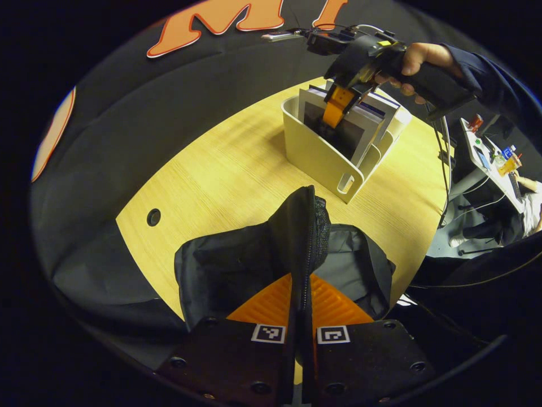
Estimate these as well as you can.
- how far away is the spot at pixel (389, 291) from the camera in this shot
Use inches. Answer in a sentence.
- Along the camera's viewing axis, the spot at pixel (389, 291) is 10.8 in out.
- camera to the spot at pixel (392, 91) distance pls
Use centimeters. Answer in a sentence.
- From the lens, the spot at pixel (392, 91) is about 61.6 cm away.
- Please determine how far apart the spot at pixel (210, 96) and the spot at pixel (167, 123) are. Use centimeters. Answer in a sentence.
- Taking depth into account, the spot at pixel (210, 96) and the spot at pixel (167, 123) are 15.5 cm apart.
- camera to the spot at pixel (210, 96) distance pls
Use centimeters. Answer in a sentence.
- The distance between the lens and the spot at pixel (210, 96) is 44.1 cm.
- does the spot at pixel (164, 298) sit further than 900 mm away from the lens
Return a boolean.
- False
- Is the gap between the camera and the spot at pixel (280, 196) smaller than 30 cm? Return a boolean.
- False
